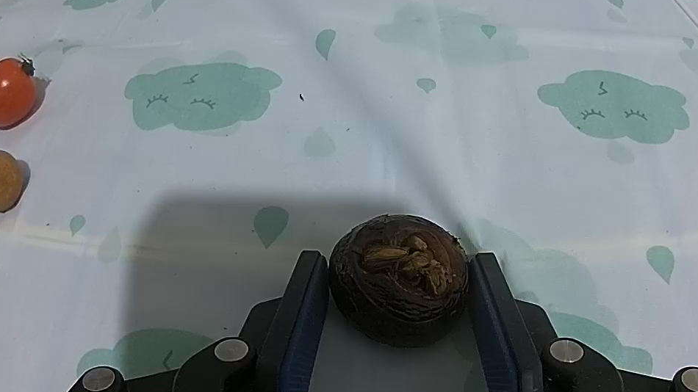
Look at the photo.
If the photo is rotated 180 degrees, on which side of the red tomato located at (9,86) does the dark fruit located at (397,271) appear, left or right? left
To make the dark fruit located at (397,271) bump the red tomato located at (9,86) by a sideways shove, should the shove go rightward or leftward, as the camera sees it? leftward
